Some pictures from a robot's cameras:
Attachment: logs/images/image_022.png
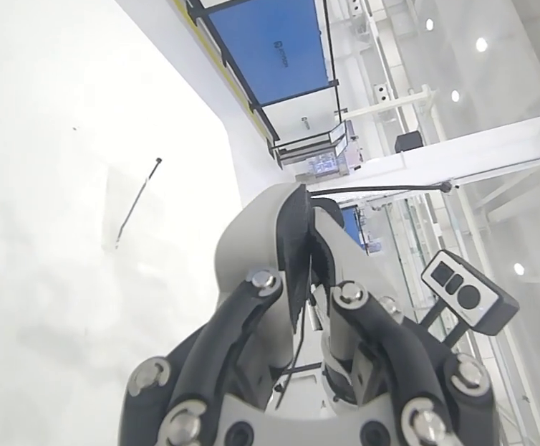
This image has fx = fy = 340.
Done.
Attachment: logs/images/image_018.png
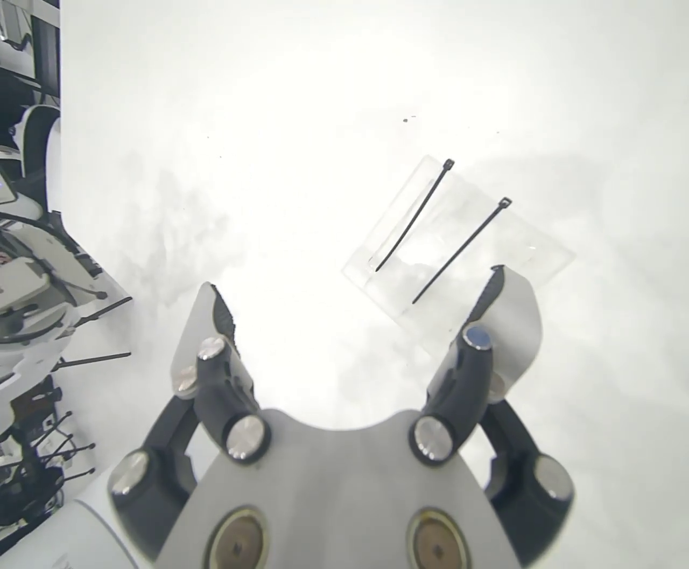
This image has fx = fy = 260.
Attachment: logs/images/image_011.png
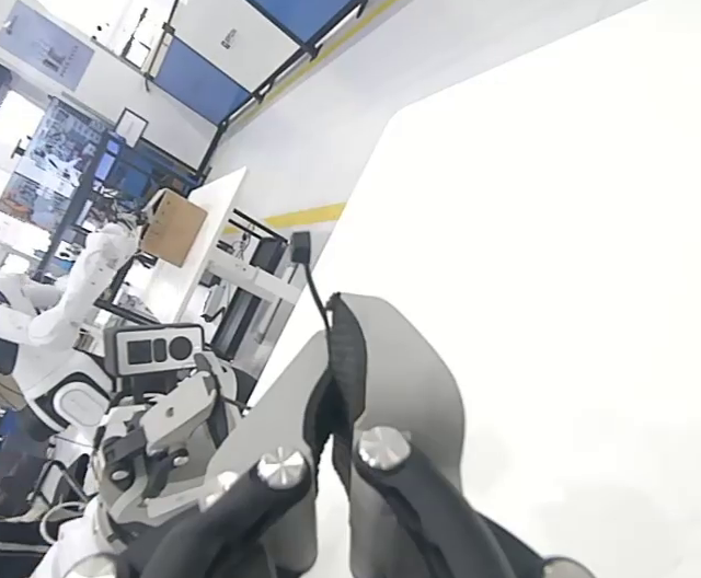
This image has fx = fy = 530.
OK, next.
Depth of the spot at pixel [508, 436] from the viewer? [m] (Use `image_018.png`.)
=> Roughly 0.08 metres.
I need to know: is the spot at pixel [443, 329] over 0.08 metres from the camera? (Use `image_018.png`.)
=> Yes.
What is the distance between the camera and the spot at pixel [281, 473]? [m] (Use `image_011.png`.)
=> Roughly 0.08 metres.
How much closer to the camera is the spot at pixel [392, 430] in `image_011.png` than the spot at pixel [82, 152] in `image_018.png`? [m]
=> 0.30 metres.
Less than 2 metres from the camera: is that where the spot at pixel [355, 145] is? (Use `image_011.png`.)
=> No.
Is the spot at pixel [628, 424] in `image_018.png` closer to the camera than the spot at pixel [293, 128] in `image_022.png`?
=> Yes.
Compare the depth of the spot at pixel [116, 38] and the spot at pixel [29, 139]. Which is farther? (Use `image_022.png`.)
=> The spot at pixel [116, 38].
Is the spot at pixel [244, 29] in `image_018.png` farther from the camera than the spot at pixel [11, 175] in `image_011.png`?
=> No.
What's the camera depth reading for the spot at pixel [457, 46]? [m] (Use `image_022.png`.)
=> Roughly 4.16 metres.
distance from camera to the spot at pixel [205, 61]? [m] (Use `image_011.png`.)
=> Roughly 4.70 metres.
